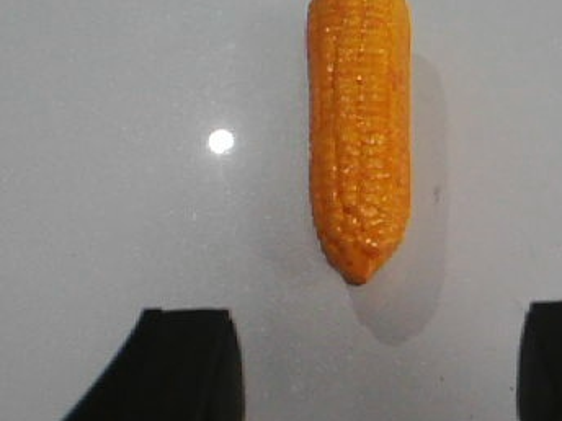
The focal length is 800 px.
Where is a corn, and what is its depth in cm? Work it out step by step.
Location: (356, 12)
Edges: (311, 128), (409, 128)
Size in pixels = 409 - 311 = 98 px
True size ≈ 3.8 cm
Depth = focal length * true size / size in pixels = 800 * 3.8 / 98 = 31.0 cm
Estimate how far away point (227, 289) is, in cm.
32.1
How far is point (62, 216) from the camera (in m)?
0.344
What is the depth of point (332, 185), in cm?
30.0
